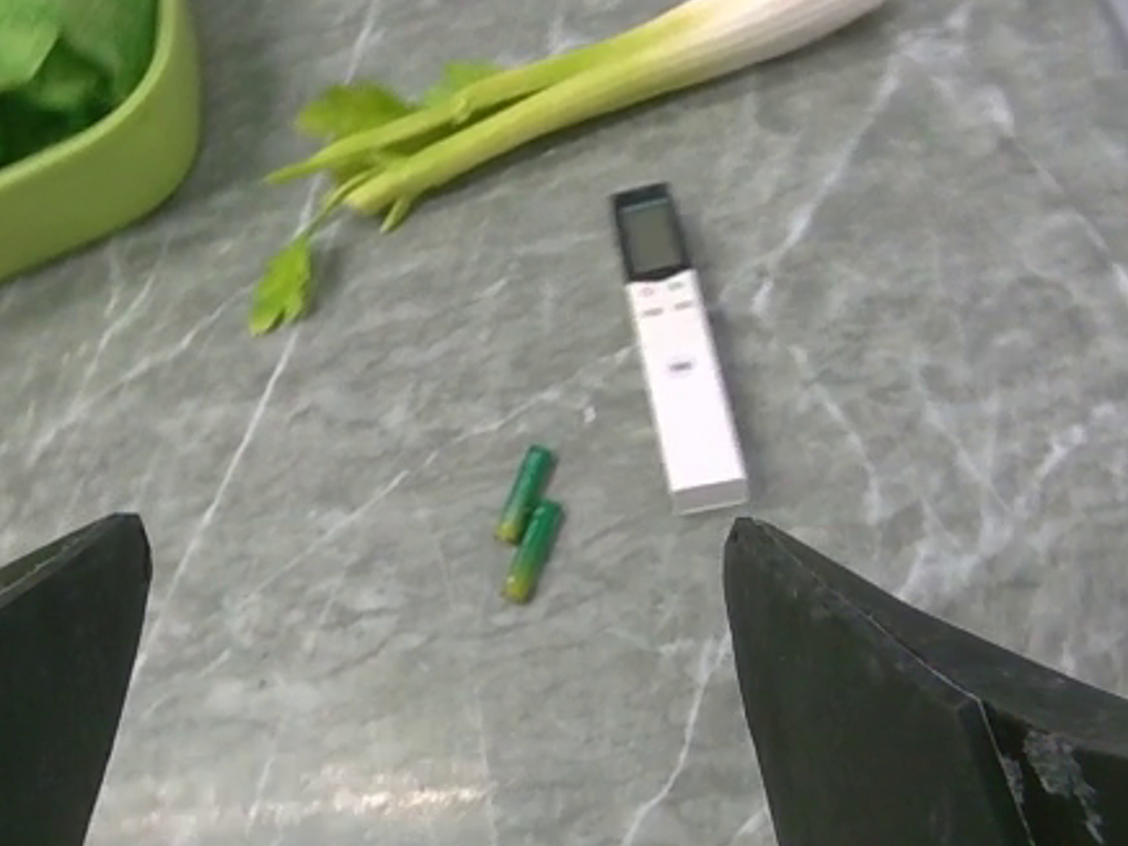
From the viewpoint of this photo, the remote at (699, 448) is 39.3 centimetres away.
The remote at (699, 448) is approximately 3.0 centimetres in width.
